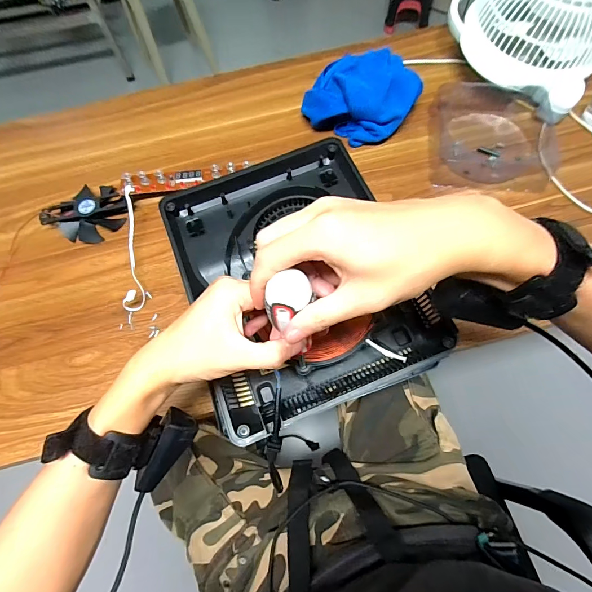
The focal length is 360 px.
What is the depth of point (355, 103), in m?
0.529
